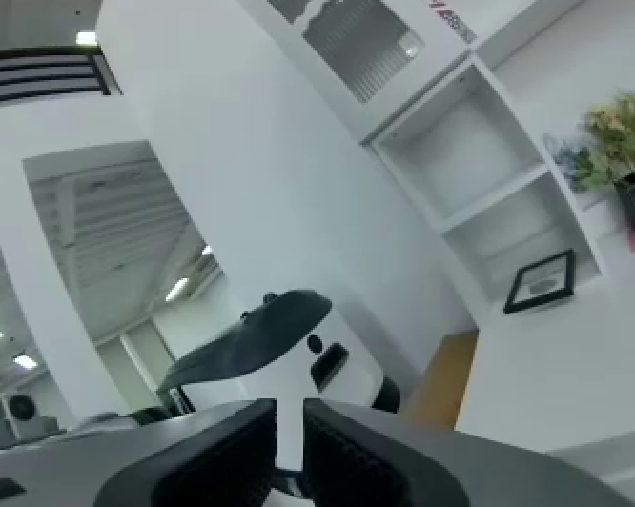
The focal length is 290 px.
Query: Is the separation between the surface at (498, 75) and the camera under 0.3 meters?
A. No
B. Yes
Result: A
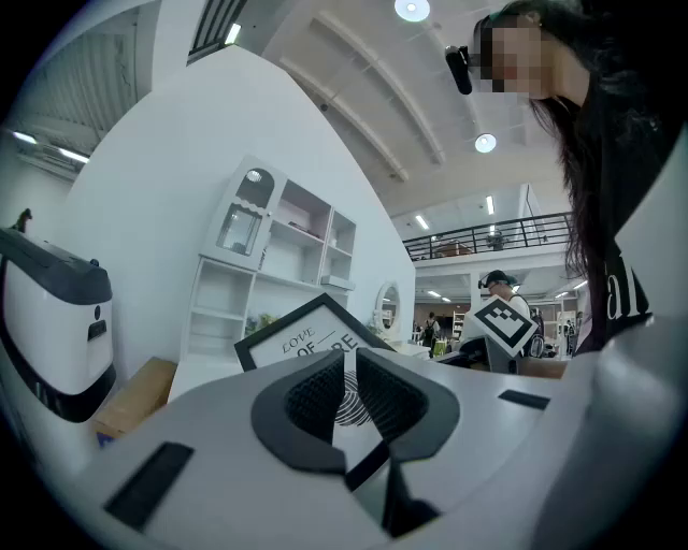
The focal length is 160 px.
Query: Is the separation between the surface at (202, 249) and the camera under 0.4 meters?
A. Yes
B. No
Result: B
